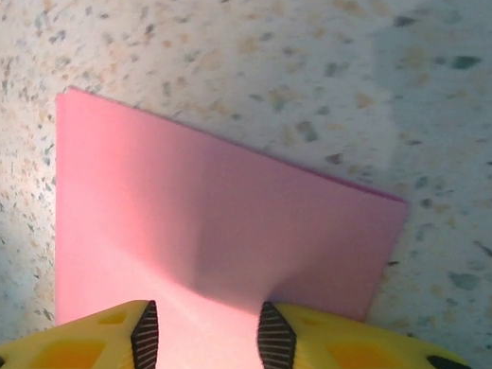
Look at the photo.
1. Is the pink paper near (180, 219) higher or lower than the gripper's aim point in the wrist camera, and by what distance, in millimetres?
20 up
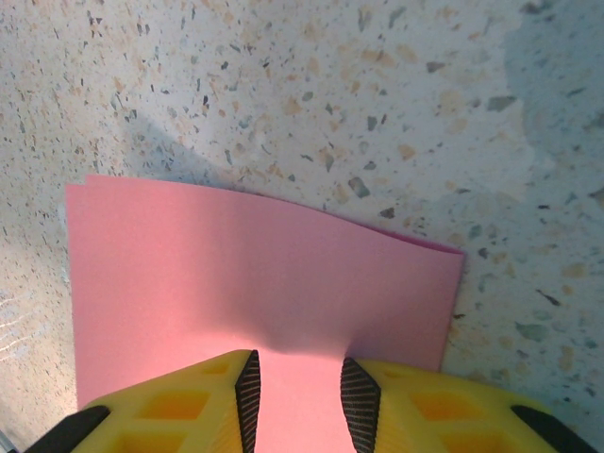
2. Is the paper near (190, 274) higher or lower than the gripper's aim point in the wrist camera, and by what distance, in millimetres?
14 up
